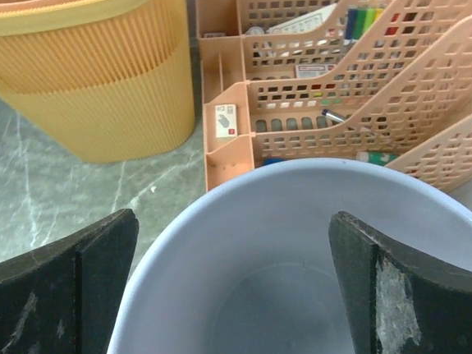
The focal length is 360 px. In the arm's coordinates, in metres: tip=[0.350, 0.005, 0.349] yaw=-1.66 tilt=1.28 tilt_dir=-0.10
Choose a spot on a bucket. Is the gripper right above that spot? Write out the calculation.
Bucket: at (231, 308)
Spot straight below the gripper: (239, 290)
Gap right in the image ≈ -0.010 m
Gap up in the image ≈ -0.021 m
Image right, in the arm's axes = (cos(yaw), sin(yaw)) = (cos(-1.66), sin(-1.66)) = (-0.089, -0.996)
Image up, in the arm's axes = (-sin(yaw), cos(yaw)) = (0.996, -0.089)
Move = gap right × image right + gap up × image up = -0.010 × (-0.089, -0.996) + (-0.021) × (0.996, -0.089) = (-0.020, 0.012) m
Goal = tip + move = (0.350, 0.005) + (-0.020, 0.012) = (0.330, 0.017) m
Length of the move = √((-0.020)² + 0.012²) = 0.023 m
Lined up (within 0.02 m)? 0.023 ≥ 0.02, so no
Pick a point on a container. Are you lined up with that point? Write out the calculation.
Container: at (84, 62)
Spot straight below the gripper: (239, 290)
Gap right in the image ≈ -0.136 m
Gap up in the image ≈ 0.171 m
Image right, in the arm's axes = (cos(yaw), sin(yaw)) = (cos(-1.66), sin(-1.66)) = (-0.089, -0.996)
Image up, in the arm's axes = (-sin(yaw), cos(yaw)) = (0.996, -0.089)
Move = gap right × image right + gap up × image up = -0.136 × (-0.089, -0.996) + 0.171 × (0.996, -0.089) = (0.182, 0.120) m
Goal = tip + move = (0.350, 0.005) + (0.182, 0.120) = (0.532, 0.125) m
Length of the move = √(0.182² + 0.120²) = 0.218 m
Lined up (within 0.02 m)? 0.218 ≥ 0.02, so no
